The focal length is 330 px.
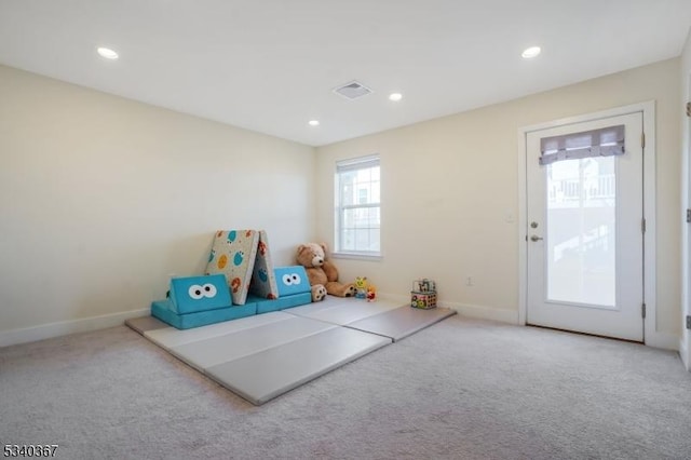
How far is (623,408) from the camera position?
71.4 inches

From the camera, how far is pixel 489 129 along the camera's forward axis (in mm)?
3676

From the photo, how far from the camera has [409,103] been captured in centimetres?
362

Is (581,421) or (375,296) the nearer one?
(581,421)

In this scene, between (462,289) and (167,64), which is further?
(462,289)

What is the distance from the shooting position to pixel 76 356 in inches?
100

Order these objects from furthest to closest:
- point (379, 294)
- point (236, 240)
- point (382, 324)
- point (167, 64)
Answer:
point (379, 294)
point (236, 240)
point (382, 324)
point (167, 64)

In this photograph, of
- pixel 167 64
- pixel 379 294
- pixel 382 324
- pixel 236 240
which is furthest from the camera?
pixel 379 294

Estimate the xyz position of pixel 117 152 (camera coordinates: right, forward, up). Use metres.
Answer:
(-2.37, 3.40, 0.80)

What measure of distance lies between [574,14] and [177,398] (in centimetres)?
350

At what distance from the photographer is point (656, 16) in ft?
7.14

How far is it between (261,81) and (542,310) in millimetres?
3580

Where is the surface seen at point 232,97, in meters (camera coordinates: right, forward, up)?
(-1.19, 3.46, 1.40)

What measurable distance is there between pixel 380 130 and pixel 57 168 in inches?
143

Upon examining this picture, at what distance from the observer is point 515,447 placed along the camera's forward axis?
4.90 feet

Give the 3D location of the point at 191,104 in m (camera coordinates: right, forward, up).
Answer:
(-1.70, 3.62, 1.39)

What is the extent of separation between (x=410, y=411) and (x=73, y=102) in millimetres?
3937

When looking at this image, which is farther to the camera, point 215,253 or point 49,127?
point 215,253

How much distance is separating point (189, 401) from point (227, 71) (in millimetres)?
2604

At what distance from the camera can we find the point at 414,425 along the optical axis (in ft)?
5.47

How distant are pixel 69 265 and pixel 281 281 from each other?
210cm

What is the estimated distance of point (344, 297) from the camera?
466 cm

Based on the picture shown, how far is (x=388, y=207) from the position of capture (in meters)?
4.59
